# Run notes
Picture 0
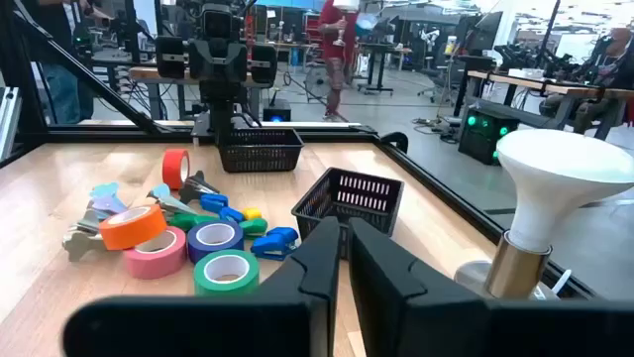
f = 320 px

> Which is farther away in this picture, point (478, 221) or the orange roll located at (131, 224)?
Point (478, 221).
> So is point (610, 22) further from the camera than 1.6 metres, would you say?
Yes.
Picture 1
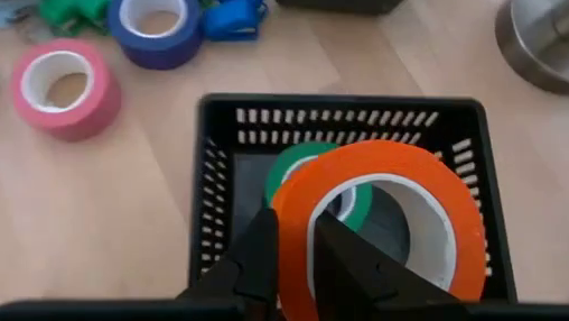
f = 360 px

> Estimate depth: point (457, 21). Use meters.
0.3 metres.
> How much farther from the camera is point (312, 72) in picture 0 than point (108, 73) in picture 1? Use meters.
3.9 metres.
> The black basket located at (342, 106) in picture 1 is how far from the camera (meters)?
0.2 metres.
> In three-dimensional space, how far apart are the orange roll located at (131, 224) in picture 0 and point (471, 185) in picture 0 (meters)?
2.8 metres.
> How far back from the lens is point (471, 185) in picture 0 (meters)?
2.7 metres.
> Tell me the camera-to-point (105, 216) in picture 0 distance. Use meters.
0.4 metres.
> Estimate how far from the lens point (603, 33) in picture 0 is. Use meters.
2.8 metres.
